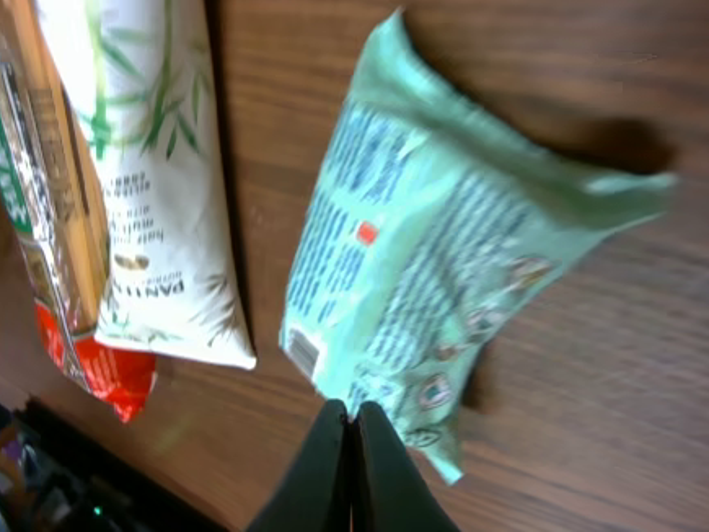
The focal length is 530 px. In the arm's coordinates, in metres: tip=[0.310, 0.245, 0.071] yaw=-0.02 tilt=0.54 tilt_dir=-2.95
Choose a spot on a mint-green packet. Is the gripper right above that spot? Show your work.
Mint-green packet: pixel (457, 216)
Where the gripper would land: (452, 285)
Offset right in the image ≈ -0.001 m
Offset up in the image ≈ 0.018 m
Image right, in the arm's axes = (cos(yaw), sin(yaw)) = (cos(-0.02), sin(-0.02)) = (1.000, -0.020)
Image up, in the arm's axes = (-sin(yaw), cos(yaw)) = (0.020, 1.000)
Move = offset right · image right + offset up · image up = -0.001 · (1.000, -0.020) + 0.018 · (0.020, 1.000) = (-0.001, 0.018) m
New position = tip + move = (0.310, 0.245) + (-0.001, 0.018) = (0.309, 0.263) m
Length of the move = √((-0.001)² + 0.018²) = 0.018 m
Lined up (within 0.02 m)? 0.018 < 0.02, so yes
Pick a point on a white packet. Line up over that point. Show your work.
White packet: pixel (119, 2)
Where the gripper would land: (452, 285)
Offset right in the image ≈ -0.094 m
Offset up in the image ≈ 0.061 m
Image right, in the arm's axes = (cos(yaw), sin(yaw)) = (cos(-0.02), sin(-0.02)) = (1.000, -0.020)
Image up, in the arm's axes = (-sin(yaw), cos(yaw)) = (0.020, 1.000)
Move = offset right · image right + offset up · image up = -0.094 · (1.000, -0.020) + 0.061 · (0.020, 1.000) = (-0.093, 0.063) m
New position = tip + move = (0.310, 0.245) + (-0.093, 0.063) = (0.217, 0.308) m
Length of the move = √((-0.093)² + 0.063²) = 0.112 m
Lined up before the move (within 0.02 m)? 0.112 ≥ 0.02, so no
